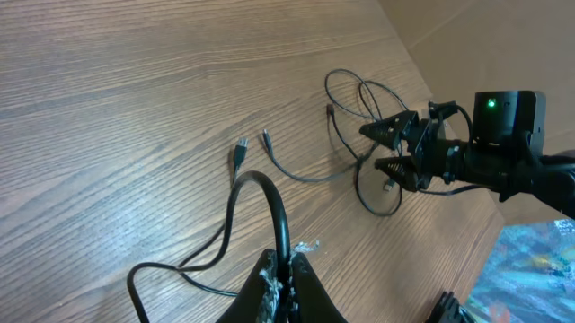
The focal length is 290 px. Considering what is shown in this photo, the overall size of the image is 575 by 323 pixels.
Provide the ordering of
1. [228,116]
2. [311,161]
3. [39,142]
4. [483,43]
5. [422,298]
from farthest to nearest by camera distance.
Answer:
[483,43] → [422,298] → [311,161] → [228,116] → [39,142]

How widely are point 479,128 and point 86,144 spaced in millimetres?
490

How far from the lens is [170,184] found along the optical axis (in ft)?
1.254

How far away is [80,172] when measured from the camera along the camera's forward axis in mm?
333

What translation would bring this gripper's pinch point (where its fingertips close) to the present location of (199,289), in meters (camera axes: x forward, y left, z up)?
(0.264, 0.109, -0.124)

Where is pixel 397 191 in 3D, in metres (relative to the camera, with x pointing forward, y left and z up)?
(0.626, -0.235, -0.064)

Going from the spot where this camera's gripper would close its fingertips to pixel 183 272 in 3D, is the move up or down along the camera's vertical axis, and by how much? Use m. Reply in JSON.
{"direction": "down", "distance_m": 0.102}

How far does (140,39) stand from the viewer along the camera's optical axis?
1.402ft

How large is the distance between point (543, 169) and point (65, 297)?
0.520 m

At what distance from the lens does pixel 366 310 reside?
0.482m

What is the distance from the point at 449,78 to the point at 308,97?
1.606 ft

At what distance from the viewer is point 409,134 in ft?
1.371

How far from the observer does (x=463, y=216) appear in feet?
2.409

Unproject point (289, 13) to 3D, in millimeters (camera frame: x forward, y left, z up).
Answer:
(632, -3, 322)

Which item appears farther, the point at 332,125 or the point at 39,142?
the point at 332,125

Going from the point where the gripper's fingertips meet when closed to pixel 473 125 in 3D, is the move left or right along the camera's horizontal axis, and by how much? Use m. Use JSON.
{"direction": "right", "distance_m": 0.247}

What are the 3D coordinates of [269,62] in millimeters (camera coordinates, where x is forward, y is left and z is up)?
(552, 35, 189)

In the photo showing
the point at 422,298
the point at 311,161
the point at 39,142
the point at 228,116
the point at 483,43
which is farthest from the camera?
the point at 483,43

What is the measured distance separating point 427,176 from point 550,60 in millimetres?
507

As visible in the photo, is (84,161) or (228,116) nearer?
(84,161)

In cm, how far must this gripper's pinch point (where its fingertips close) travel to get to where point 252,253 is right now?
33.3

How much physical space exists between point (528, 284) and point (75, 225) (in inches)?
45.71

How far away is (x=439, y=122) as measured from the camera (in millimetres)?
453

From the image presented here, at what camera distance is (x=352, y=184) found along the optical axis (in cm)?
56.1

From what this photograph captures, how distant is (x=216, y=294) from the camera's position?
36.8 centimetres

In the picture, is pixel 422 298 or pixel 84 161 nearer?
pixel 84 161

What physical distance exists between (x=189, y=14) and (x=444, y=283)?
718mm
